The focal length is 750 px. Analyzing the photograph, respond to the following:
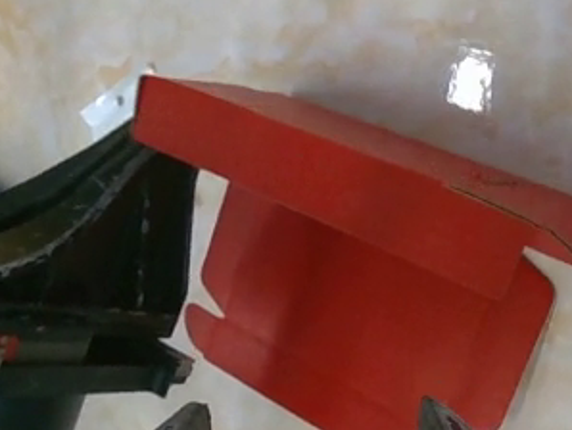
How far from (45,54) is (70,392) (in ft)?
0.900

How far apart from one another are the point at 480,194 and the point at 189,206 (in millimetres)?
128

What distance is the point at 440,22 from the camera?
0.289 metres

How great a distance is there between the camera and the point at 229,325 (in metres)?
0.360

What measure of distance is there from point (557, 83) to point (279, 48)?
12.9cm

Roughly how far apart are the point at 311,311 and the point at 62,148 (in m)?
0.209

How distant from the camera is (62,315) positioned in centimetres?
24.2

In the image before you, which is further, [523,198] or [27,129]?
[27,129]

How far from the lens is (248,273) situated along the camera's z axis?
0.355m

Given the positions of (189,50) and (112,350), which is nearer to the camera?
(112,350)

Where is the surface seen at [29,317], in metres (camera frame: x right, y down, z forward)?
(-0.077, 0.031, 0.228)

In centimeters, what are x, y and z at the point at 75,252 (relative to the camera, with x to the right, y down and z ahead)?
(-6.8, 1.3, 24.9)

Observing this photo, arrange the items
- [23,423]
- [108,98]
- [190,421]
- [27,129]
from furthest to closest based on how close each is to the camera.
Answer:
[27,129] → [108,98] → [23,423] → [190,421]

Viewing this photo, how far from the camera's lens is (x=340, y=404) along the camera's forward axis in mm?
320

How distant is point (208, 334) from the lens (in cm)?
36.8

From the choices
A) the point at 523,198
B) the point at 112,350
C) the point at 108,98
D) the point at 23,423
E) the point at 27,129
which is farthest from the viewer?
the point at 27,129

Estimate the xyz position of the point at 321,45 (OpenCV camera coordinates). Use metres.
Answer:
(0.015, -0.070, 0.327)

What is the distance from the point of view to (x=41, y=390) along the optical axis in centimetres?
22.9

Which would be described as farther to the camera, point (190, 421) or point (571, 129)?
point (571, 129)

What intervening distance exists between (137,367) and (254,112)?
3.77 inches

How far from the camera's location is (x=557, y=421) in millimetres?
271

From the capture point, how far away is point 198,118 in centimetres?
25.9

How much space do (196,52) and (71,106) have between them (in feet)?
0.356
